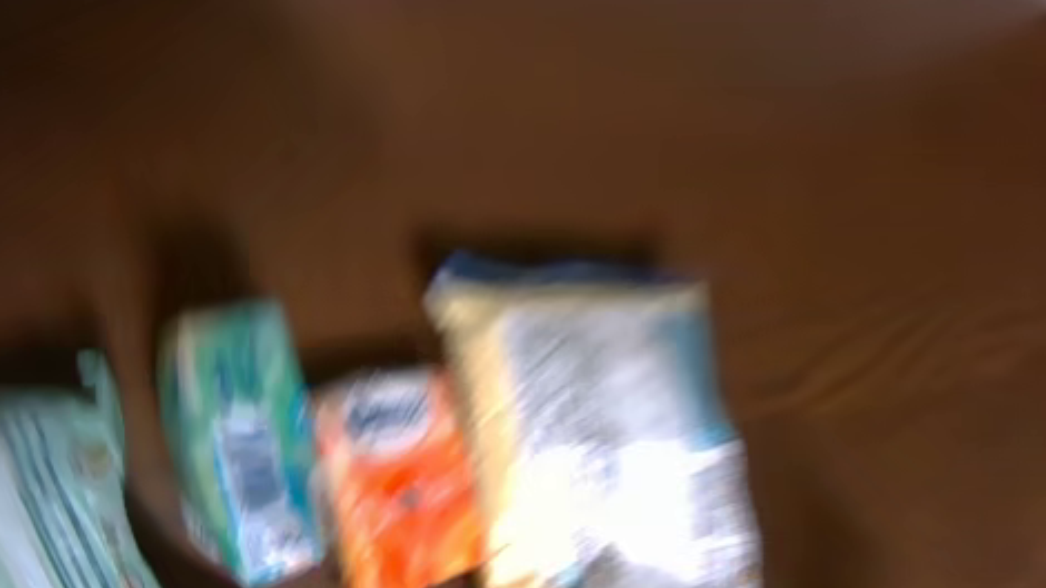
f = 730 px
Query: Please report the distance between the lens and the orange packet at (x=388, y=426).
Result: I'd say 24.5 centimeters.
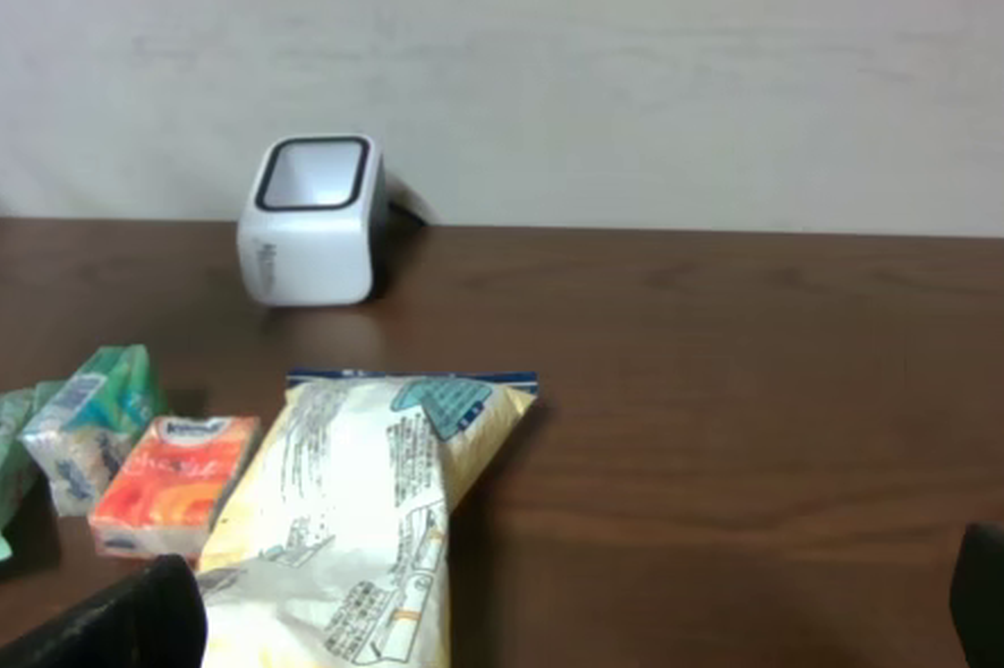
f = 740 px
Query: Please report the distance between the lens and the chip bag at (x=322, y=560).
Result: I'd say 26.4 centimeters.
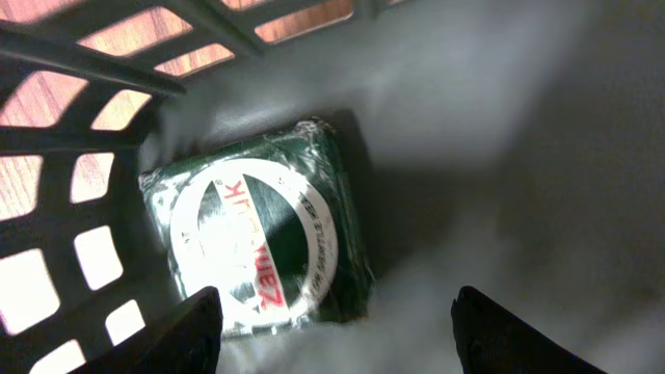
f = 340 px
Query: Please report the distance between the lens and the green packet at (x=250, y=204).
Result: I'd say 11.3 centimeters.
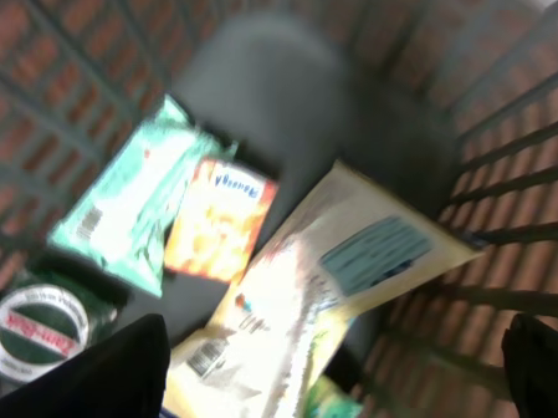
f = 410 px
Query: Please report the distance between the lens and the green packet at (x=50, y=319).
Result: I'd say 24.6 centimeters.
